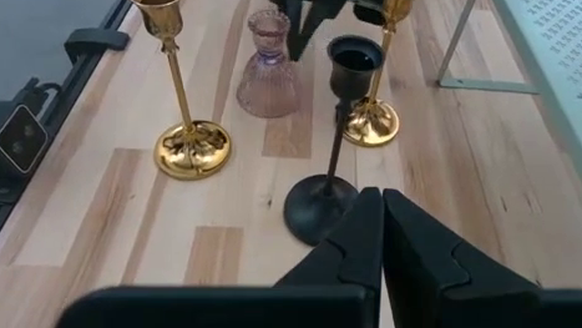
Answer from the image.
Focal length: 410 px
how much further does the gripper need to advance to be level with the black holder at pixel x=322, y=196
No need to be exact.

Approximately 20 cm.

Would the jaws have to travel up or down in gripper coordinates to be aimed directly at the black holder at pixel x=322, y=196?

It's down.

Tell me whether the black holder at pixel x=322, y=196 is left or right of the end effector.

That's left.

